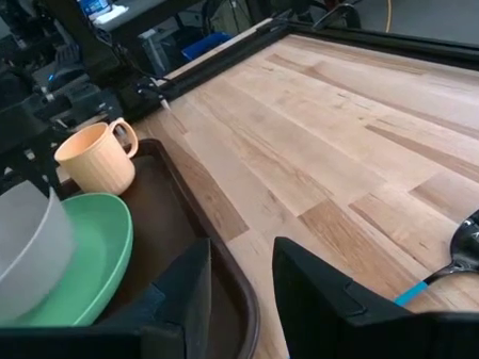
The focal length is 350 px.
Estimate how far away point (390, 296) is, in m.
0.248
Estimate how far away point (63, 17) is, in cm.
57.7
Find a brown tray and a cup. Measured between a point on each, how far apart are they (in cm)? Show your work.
Brown tray: at (171, 219), depth: about 42.2 cm
Cup: at (92, 158), depth: about 46.4 cm
Difference in the image plane: about 13.7 cm
Depth difference = 46.4 - 42.2 = 4.2 cm
Total distance = sqrt(difference in the image plane^2 + depth difference^2) = sqrt(13.7^2 + 4.2^2) = 14.3 cm
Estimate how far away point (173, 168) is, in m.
0.477
